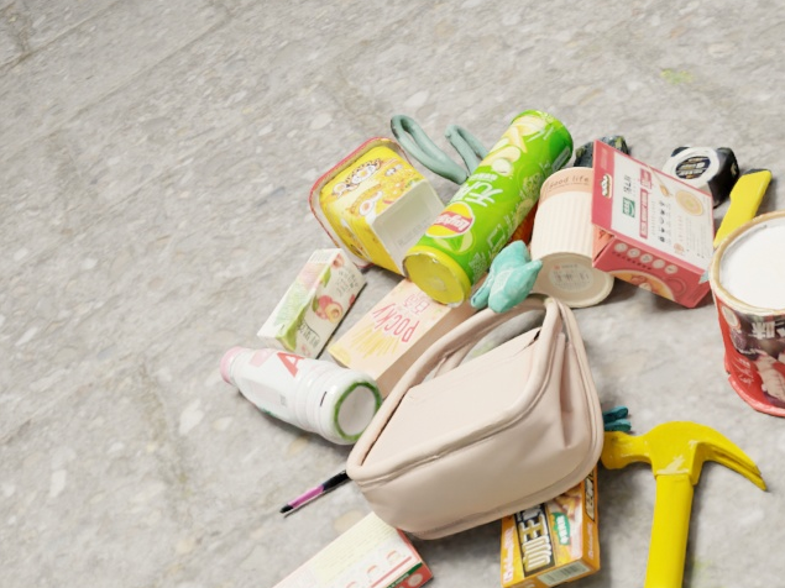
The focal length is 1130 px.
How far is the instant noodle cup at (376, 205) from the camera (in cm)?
115.2
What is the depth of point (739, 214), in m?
0.978
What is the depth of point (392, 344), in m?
1.087
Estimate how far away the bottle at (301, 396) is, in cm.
107.2
